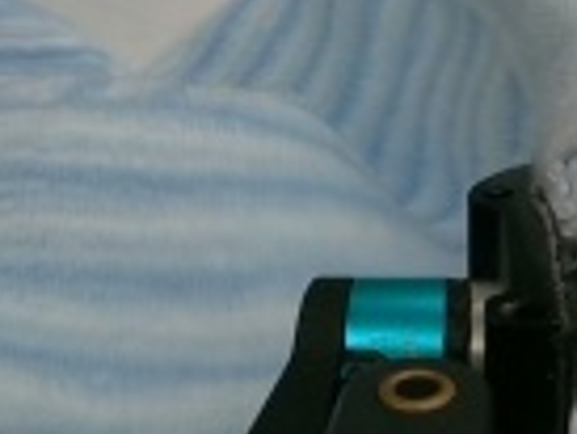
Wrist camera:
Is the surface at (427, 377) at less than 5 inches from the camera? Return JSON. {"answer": true}
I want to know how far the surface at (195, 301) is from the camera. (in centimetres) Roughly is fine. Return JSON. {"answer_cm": 22}
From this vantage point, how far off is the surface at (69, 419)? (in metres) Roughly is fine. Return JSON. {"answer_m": 0.20}
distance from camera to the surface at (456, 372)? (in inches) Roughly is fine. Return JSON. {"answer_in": 3}
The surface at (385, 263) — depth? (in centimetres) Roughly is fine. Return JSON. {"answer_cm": 21}
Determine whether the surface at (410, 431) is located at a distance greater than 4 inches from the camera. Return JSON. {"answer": false}
